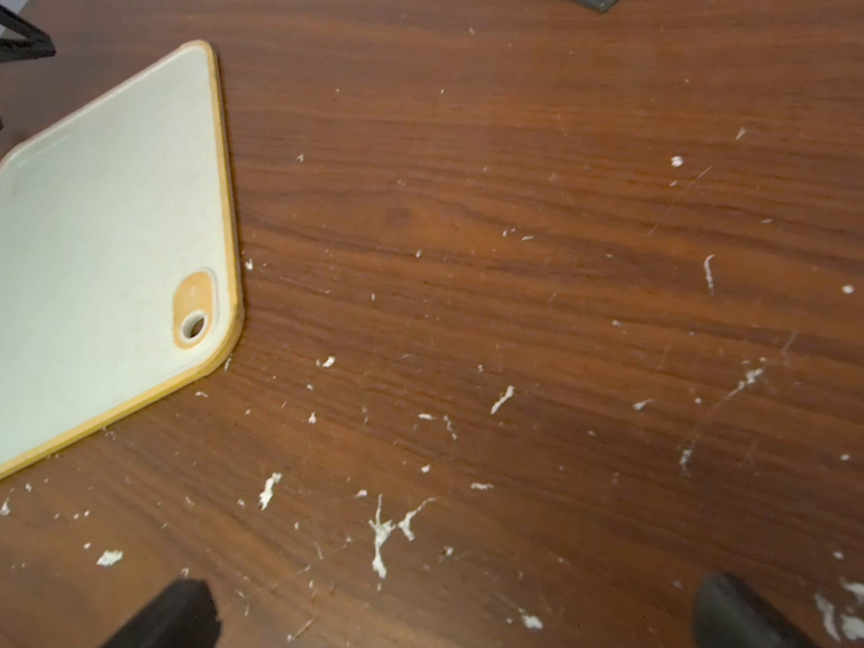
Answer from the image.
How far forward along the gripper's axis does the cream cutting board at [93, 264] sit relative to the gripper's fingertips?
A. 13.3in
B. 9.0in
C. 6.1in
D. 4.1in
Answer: B
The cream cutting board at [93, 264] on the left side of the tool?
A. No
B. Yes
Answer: B
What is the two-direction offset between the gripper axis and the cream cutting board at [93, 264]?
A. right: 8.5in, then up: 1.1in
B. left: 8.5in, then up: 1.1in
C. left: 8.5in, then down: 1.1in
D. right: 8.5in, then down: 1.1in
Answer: C
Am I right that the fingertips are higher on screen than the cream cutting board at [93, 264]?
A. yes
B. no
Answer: B
